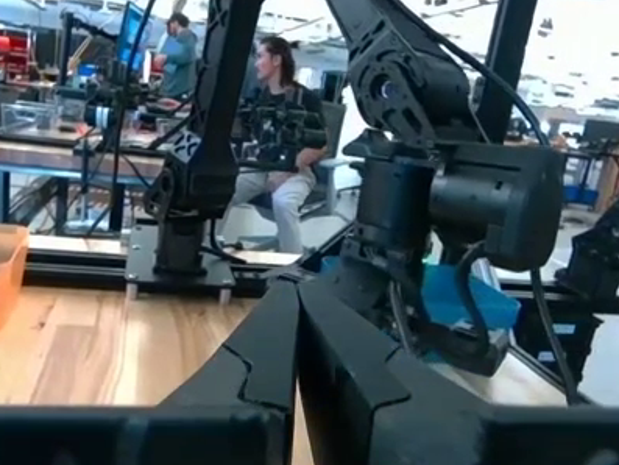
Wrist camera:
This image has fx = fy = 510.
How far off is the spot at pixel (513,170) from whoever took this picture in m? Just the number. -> 0.35
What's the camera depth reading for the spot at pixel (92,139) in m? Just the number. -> 1.48
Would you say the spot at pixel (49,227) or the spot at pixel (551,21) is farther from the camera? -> spot at pixel (551,21)
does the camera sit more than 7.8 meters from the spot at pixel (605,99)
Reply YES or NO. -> NO
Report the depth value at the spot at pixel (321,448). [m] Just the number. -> 0.08
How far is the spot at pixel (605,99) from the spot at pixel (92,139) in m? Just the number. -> 4.62
